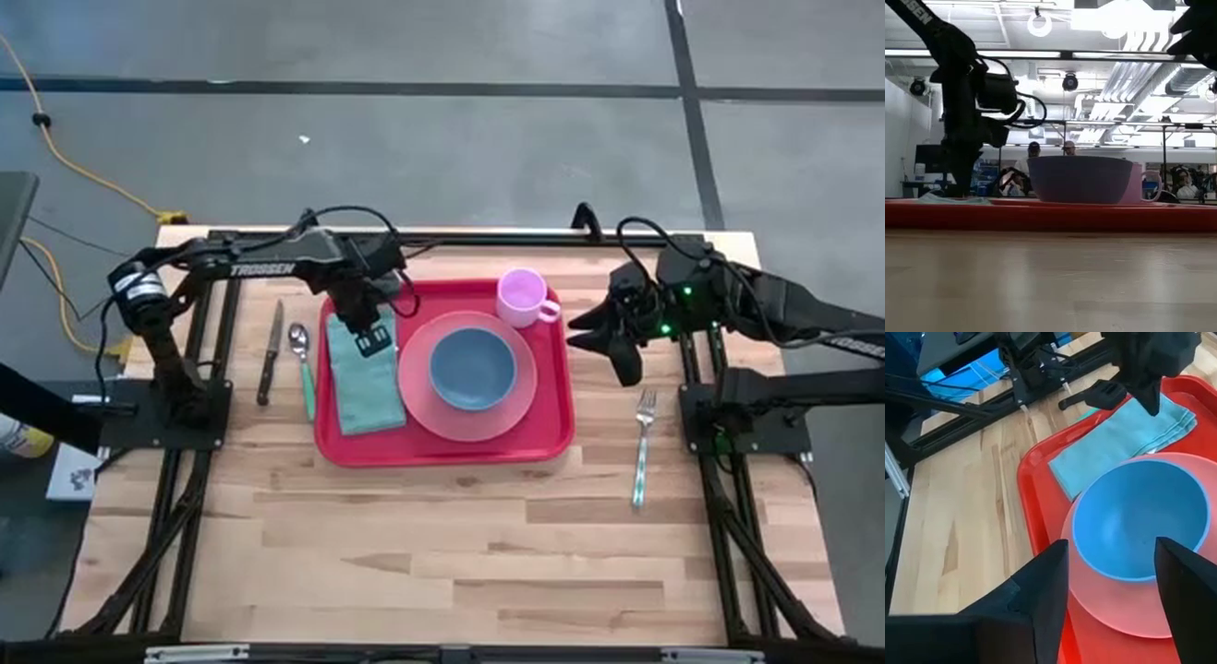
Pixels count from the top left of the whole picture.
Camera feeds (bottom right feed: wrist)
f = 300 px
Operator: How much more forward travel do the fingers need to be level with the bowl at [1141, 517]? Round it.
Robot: Approximately 25 centimetres.
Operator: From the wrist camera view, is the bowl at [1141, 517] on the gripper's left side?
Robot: nope
